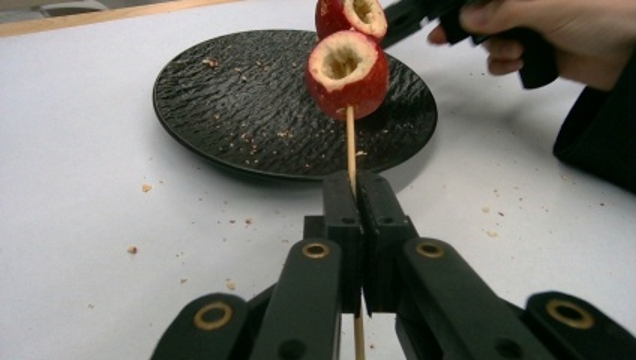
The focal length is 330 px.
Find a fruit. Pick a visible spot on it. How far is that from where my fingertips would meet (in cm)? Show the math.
Where the fingertips would meet: at (345, 201), depth ≈ 11.4 cm
Fruit: at (347, 63), depth ≈ 10.9 cm
Ahead = object depth - fingertip depth = 10.9 - 11.4 = -0.5 cm
Right of the fingertips ≈ 0.0 cm
Down from the fingertips ≈ -4.6 cm
Straight-line distance = √(ahead² + right² + down²) = √((-0.5)² + 0.0² + (-4.6)²) = 4.6 cm
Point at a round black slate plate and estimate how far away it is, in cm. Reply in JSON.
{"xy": [237, 110], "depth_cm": 23.8}
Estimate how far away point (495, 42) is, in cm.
23.6
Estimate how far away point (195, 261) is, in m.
0.16
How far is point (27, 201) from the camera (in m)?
0.18
